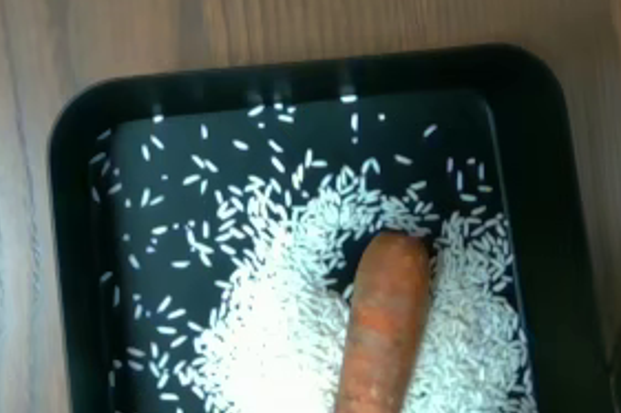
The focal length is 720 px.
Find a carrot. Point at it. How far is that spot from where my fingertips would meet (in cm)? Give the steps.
Where the fingertips would meet: at (272, 358), depth ≈ 9.5 cm
Carrot: at (394, 268), depth ≈ 26.5 cm
Ahead = object depth − fingertip depth = 26.5 − 9.5 = 17.0 cm
Right of the fingertips ≈ 4.3 cm
Down from the fingertips ≈ 2.6 cm
Distance = √(ahead² + right² + down²) = √(17.0² + 4.3² + 2.6²) = 17.7 cm
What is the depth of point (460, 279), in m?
0.292
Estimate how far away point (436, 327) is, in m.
0.288
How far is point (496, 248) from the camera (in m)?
0.297
